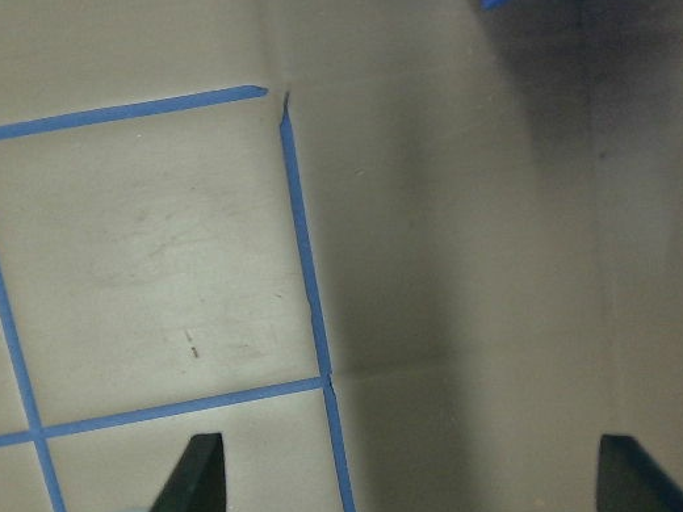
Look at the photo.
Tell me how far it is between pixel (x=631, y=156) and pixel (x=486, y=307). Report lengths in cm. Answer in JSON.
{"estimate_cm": 16.6}
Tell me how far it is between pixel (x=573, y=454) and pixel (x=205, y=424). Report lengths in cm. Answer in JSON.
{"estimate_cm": 31.6}
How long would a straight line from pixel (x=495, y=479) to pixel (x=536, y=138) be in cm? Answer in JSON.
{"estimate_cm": 29.2}
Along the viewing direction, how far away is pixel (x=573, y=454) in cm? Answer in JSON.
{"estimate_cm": 52.4}
